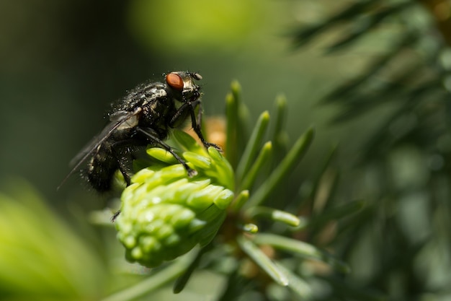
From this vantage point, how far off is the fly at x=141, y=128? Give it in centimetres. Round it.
6cm
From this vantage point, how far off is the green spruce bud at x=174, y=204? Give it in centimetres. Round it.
5cm
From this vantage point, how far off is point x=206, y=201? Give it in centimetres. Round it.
5cm
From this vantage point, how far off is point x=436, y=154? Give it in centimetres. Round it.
6cm
